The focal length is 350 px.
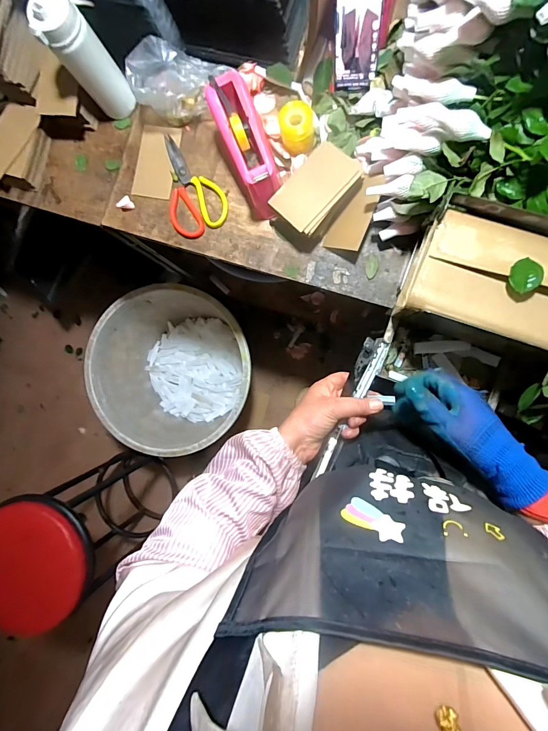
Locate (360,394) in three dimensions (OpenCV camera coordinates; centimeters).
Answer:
(11.2, 3.6, 44.7)

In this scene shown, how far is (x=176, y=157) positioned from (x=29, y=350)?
134.5 centimetres

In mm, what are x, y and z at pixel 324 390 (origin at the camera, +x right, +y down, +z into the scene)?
(65, 32, 449)

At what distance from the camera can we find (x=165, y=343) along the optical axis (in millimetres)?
1420

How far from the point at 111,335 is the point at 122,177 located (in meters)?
0.627

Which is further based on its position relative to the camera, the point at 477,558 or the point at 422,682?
the point at 477,558

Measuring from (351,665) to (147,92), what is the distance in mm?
788

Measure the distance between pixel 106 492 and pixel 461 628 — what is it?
63.55 inches

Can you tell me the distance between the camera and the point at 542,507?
0.349 meters

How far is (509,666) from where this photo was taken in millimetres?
187

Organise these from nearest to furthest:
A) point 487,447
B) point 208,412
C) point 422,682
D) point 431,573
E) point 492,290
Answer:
1. point 422,682
2. point 431,573
3. point 487,447
4. point 492,290
5. point 208,412

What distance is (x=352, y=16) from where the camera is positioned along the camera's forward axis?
548mm

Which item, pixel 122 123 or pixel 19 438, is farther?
pixel 19 438

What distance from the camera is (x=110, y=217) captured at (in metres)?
0.691

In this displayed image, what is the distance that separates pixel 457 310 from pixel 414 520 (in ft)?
0.992

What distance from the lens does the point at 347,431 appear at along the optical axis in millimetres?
428

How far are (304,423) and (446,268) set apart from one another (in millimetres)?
276

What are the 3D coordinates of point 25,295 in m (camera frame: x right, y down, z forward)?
(-1.037, -0.297, 1.489)

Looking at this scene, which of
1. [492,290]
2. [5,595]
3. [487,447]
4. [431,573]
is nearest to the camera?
[431,573]

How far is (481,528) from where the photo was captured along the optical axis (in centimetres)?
26.7

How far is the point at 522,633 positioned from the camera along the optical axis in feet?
0.664

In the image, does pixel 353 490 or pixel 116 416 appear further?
pixel 116 416

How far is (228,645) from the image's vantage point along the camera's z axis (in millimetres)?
226
